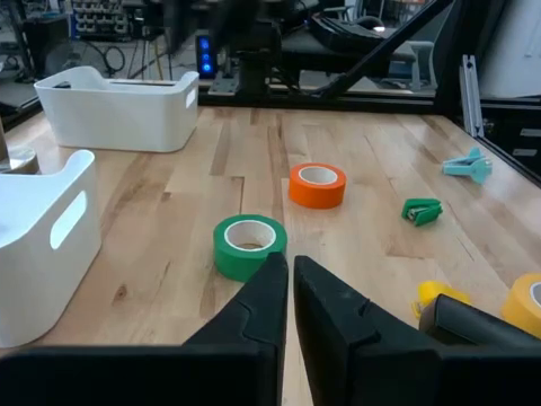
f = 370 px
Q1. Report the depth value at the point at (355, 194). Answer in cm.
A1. 42.3 centimetres

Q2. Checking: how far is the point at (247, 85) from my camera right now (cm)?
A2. 68.0 centimetres

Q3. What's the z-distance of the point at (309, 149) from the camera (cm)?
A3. 52.8 centimetres

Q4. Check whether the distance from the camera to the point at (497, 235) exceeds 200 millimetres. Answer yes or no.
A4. Yes

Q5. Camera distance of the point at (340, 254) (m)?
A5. 0.326 metres

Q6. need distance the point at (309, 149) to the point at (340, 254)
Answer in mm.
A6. 236 millimetres

